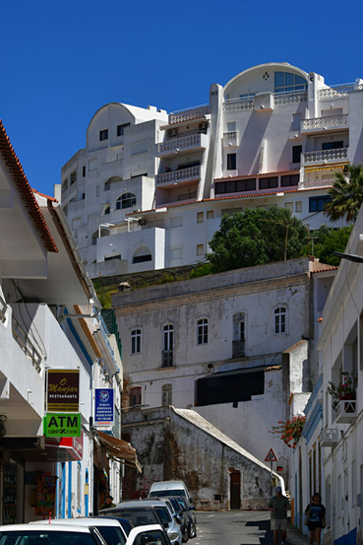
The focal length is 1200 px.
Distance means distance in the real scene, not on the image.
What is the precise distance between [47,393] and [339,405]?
853cm

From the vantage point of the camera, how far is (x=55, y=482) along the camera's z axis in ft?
101

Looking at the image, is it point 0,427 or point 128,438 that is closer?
point 0,427

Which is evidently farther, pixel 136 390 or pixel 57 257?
pixel 136 390

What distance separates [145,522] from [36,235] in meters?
6.20

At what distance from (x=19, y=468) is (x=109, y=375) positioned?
2318 cm

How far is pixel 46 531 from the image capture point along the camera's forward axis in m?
12.3

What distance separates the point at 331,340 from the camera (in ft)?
126

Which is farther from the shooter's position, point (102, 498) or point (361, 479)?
point (102, 498)

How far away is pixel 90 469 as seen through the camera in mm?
41484

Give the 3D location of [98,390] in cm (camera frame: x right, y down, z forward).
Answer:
(-297, 424, 4302)

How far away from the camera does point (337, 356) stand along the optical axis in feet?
115

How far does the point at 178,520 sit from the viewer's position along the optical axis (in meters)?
33.6

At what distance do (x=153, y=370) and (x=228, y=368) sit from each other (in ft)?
19.8

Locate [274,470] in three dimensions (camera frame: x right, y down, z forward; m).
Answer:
(4.94, 10.45, 63.10)

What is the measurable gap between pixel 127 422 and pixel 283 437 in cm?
1851

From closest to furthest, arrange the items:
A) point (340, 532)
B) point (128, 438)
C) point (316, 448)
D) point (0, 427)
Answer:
point (0, 427), point (340, 532), point (316, 448), point (128, 438)

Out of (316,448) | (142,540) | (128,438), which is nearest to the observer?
(142,540)

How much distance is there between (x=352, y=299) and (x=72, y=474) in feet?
33.6

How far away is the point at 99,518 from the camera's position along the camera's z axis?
601 inches

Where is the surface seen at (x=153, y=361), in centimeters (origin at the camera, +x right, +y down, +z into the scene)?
(-171, 549, 7430)

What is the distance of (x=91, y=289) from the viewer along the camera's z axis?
31205 millimetres

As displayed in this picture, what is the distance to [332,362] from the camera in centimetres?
3702
